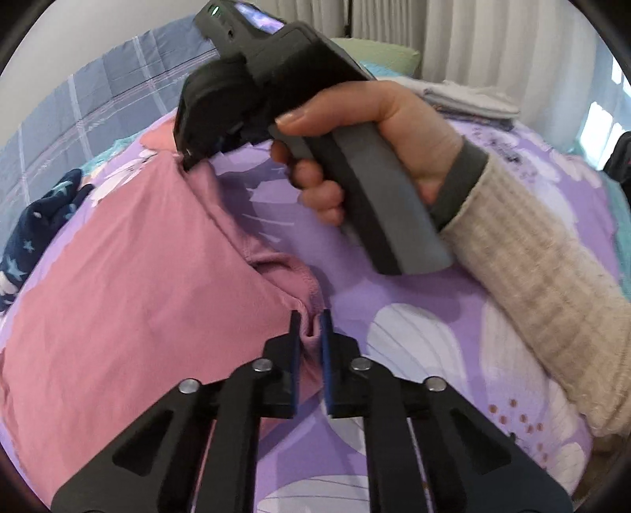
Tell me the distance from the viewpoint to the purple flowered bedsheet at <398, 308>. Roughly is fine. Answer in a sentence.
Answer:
Seen from the camera, the purple flowered bedsheet at <398, 308> lies at a depth of 5 in.
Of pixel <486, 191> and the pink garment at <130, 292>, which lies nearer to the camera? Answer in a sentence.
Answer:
From the camera's viewpoint, the closer of pixel <486, 191> and the pink garment at <130, 292> is pixel <486, 191>.
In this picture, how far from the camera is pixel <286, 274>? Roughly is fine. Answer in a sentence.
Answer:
The distance from the camera to pixel <286, 274> is 5 in.
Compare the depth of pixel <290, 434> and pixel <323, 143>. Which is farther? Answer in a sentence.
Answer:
For pixel <290, 434> versus pixel <323, 143>, the deeper object is pixel <323, 143>.
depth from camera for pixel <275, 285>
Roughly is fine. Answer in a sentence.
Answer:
Along the camera's viewing axis, pixel <275, 285> is 5 in out.
